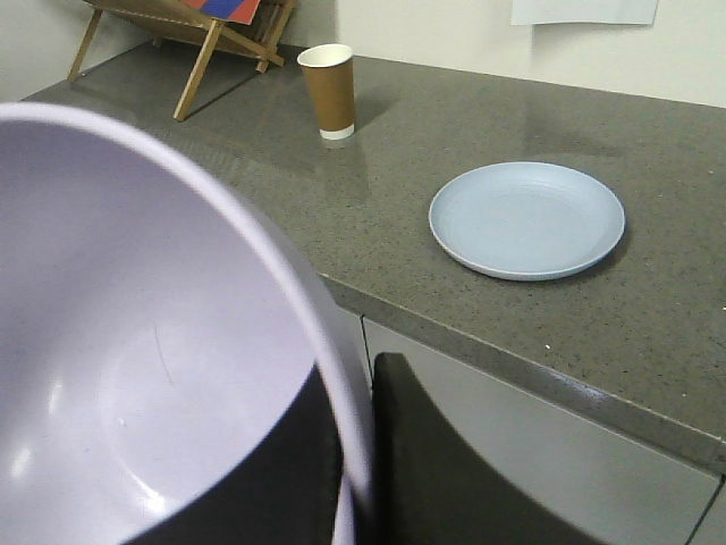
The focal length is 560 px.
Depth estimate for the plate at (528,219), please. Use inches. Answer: 27.5 inches
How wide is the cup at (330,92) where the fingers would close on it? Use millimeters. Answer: 73 millimeters
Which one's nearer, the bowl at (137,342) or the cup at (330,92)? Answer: the bowl
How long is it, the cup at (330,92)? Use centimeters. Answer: 15.2 centimeters
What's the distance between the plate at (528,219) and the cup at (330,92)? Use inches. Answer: 14.9 inches
